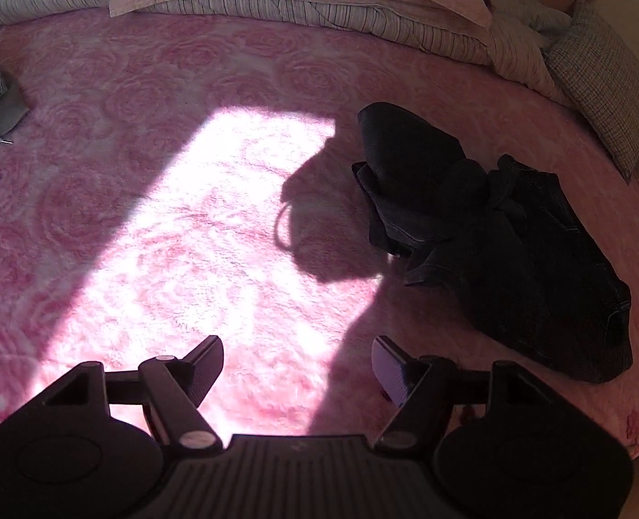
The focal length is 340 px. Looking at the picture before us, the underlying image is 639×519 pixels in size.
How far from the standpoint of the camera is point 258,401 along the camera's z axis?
260mm

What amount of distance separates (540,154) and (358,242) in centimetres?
47.9

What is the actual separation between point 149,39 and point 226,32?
139 millimetres

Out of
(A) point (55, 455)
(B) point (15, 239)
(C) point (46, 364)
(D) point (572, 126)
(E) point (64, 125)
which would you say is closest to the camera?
(A) point (55, 455)

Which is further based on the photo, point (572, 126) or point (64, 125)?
point (572, 126)

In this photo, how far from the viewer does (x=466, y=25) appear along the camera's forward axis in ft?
1.74

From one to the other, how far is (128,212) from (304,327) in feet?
0.70

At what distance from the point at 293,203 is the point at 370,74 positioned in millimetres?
322

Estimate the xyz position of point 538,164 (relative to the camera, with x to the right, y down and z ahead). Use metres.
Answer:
(0.415, -0.180, 0.536)

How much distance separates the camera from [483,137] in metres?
0.52

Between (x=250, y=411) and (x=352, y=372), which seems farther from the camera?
(x=352, y=372)

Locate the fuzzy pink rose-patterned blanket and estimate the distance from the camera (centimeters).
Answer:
[133,223], 30.9 centimeters

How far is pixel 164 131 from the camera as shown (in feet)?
1.23

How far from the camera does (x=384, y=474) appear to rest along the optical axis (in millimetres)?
53

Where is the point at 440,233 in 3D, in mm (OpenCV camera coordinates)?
(103, -22, 281)

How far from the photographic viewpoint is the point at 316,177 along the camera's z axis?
0.39 metres

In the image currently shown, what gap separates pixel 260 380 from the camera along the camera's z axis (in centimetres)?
26.9

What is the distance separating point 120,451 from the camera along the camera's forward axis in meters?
0.05

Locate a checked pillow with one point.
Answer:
(604, 86)
